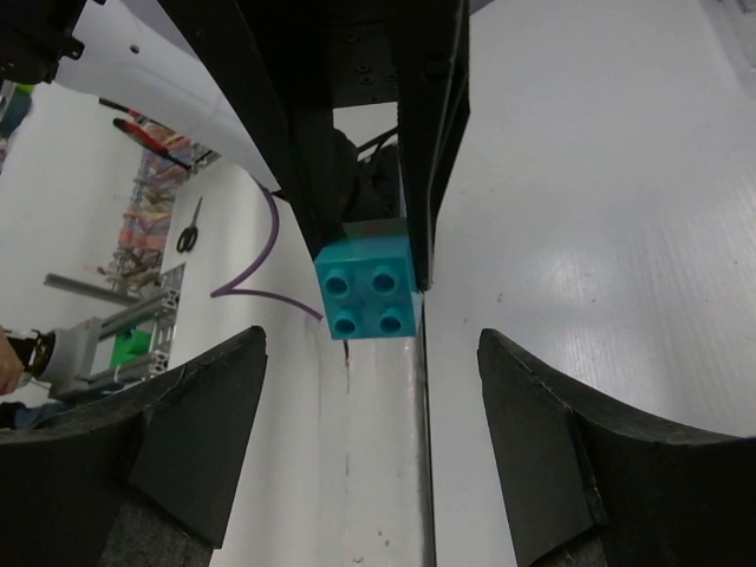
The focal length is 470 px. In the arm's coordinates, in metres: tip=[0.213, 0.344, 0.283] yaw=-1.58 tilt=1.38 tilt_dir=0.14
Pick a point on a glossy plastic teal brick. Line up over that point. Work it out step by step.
Glossy plastic teal brick: pixel (366, 274)
Where the gripper would land: (393, 347)
Error right in the picture ≈ 0.002 m
Error up in the picture ≈ 0.020 m
Picture right, in the arm's axes = (cos(yaw), sin(yaw)) = (cos(-1.58), sin(-1.58)) = (-0.009, -1.000)
Picture up, in the arm's axes = (-sin(yaw), cos(yaw)) = (1.000, -0.009)
Move = error right × picture right + error up × picture up = 0.002 × (-0.009, -1.000) + 0.020 × (1.000, -0.009) = (0.020, -0.002) m
Goal = tip + move = (0.213, 0.344) + (0.020, -0.002) = (0.233, 0.342) m
Distance to move = √(0.020² + (-0.002)²) = 0.02010 m
Already lined up (within 0.02 m)? 0.02010 ≥ 0.02, so no
